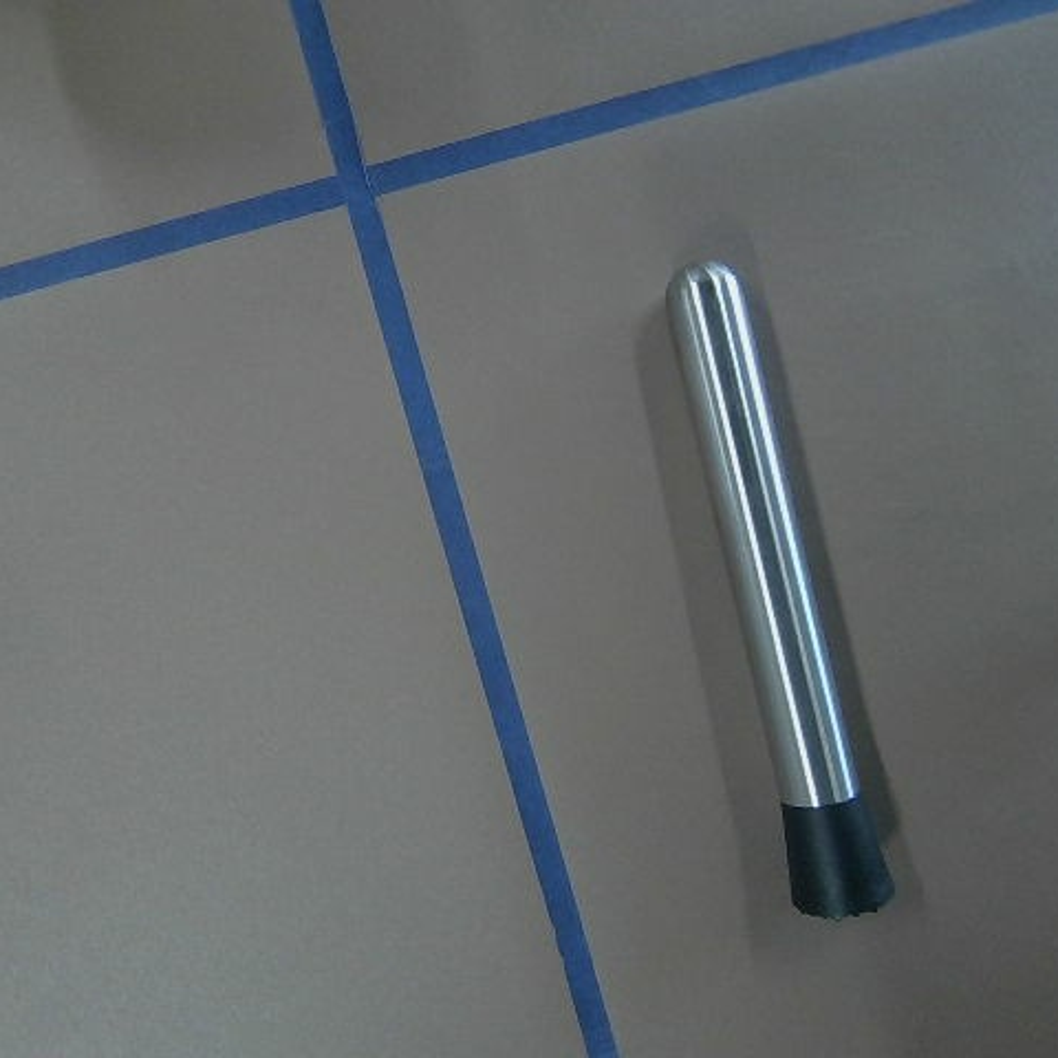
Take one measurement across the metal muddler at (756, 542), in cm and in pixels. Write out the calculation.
Actual size: about 21.1 cm
Edges: (688, 267), (848, 913)
Apparent size = sqrt((848 - 688)^2 + (913 - 267)^2) = 666 px
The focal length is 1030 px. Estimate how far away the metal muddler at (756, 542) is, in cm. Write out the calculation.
Depth = focal length * actual size / apparent size = 1030 * 21.1 / 666 = 32.6 cm
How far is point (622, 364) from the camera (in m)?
0.336
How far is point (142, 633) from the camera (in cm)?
33.5
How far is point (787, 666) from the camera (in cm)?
32.5
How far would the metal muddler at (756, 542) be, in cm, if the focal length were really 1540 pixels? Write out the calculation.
Depth = focal length * actual size / apparent size = 1540 * 21.1 / 666 = 48.8 cm
